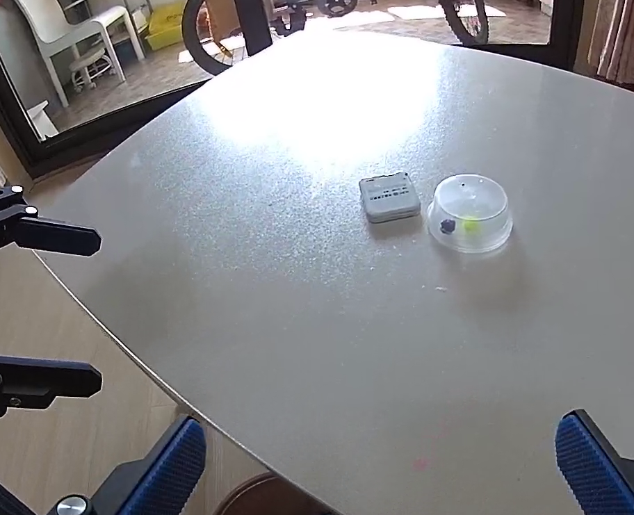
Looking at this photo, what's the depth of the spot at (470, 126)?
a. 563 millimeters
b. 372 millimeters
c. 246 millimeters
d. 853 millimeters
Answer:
b
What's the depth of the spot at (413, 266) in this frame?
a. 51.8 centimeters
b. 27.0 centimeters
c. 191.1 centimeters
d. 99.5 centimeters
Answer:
b
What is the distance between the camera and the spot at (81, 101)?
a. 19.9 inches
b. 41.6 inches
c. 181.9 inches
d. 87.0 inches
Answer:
d
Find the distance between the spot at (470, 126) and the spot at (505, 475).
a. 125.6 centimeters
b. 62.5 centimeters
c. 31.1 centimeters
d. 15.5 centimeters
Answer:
c
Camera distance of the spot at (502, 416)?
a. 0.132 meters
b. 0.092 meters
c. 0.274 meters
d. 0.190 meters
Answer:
d
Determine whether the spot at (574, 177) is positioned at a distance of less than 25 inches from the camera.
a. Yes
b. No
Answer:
a
